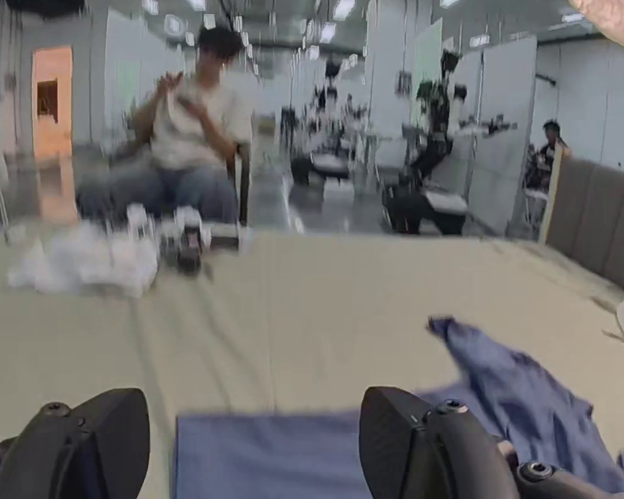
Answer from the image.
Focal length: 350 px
Can you measure pixel [39, 81] to pixel [44, 144]?
1: 303cm
2: 139cm
3: 64cm
2
Could you estimate how far pixel [44, 144] is from the camera?
1: 255cm
2: 553cm
2
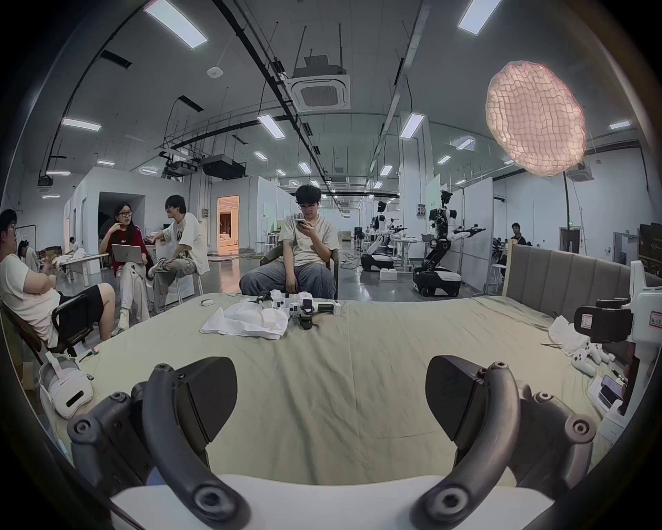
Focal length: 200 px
Can you measure pixel [335, 171] to pixel [447, 254]?
1: 968cm
2: 636cm
2
Could you estimate how far pixel [443, 213] is from the camera?
1: 115cm
2: 239cm
3: 55cm
2
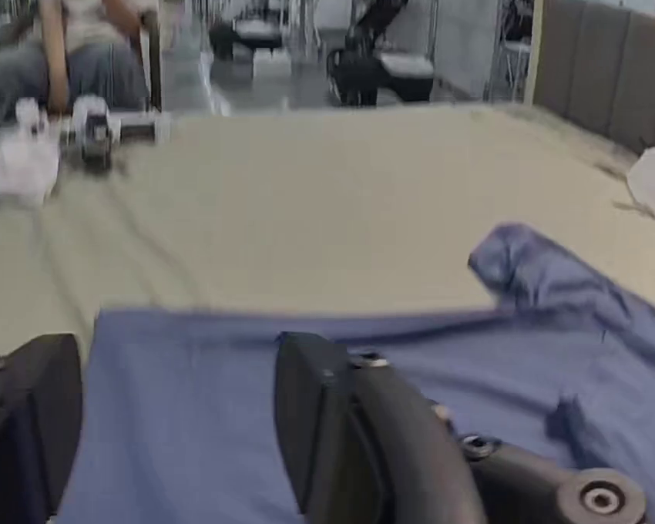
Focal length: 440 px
Can you measure pixel [253, 78] to pixel [256, 404]?
1: 342cm
2: 182cm
1
Could you estimate how far pixel [253, 78] is from the camera?
1: 334cm
2: 570cm
3: 1666cm
4: 975cm
1
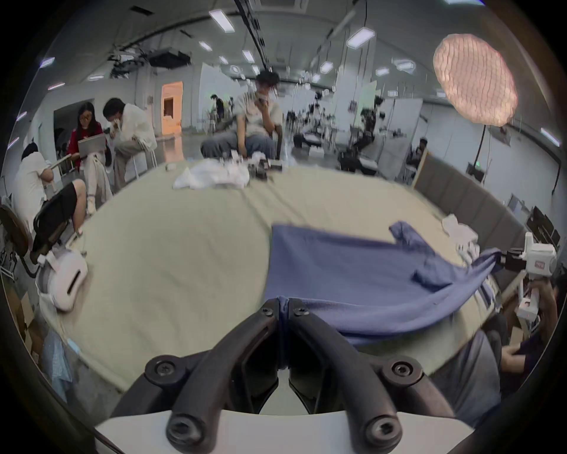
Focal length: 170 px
Can you measure pixel [389, 303] to pixel [174, 299]?
1: 88cm
2: 46cm
2
Could you estimate how far pixel [155, 245] is from the camera?
1: 8cm
2: 78cm
3: 17cm
4: 36cm
4
